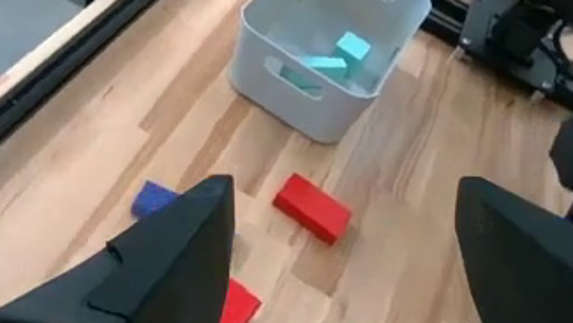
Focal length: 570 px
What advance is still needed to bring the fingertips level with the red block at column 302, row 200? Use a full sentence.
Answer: Moving straight along its axis, the tool tip reaches the level of the red block at column 302, row 200 after 31.8 cm.
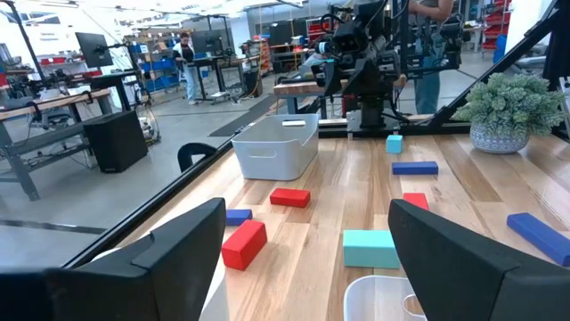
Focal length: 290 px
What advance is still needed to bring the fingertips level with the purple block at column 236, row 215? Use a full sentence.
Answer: Moving straight along its axis, the tool tip reaches the level of the purple block at column 236, row 215 after 28.6 cm.
